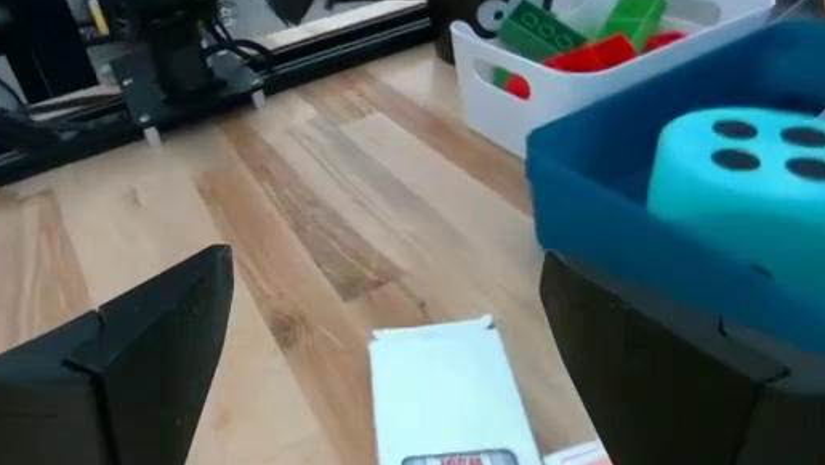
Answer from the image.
> The green brick at (636, 15) is how far from the camera?
~412 millimetres
> The cyan die is how far from the camera?
~207 millimetres
> The blue tray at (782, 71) is how far from the camera?
~365 millimetres
> The white card pack at (452, 420) is how far from the camera?
~209 millimetres
> The cyan die sideways from the fingers: how far?
right by 154 millimetres
> What planar move lines the claw up with the white card pack at (452, 420), no forward motion?
right by 35 millimetres, down by 108 millimetres
> The blue tray, left of the hand or right of it?
right
